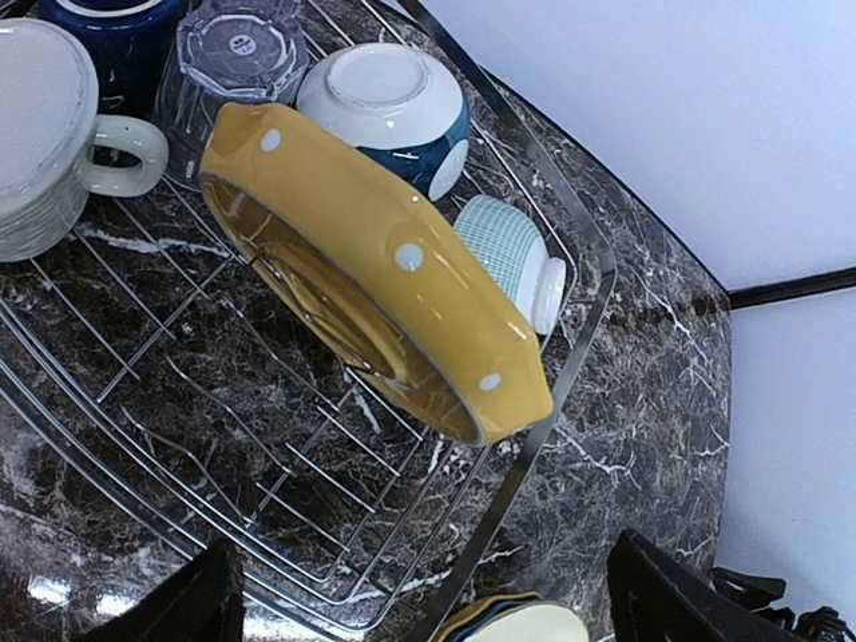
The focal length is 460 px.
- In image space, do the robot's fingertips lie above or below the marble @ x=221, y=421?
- Below.
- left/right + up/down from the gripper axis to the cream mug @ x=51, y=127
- Left 14.9 cm, up 10.5 cm.
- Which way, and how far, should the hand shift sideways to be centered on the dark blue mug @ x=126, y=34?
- Left 13.9 cm.
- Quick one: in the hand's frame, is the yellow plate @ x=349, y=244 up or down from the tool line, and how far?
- Up 5.7 cm.
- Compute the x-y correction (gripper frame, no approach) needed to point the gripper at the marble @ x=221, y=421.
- Left 12.2 cm, down 7.3 cm.
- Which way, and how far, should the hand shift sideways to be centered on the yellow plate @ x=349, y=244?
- Left 2.1 cm.
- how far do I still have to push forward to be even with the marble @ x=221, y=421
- Approximately 14.8 cm.
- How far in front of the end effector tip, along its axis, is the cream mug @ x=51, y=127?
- Approximately 8.8 cm.
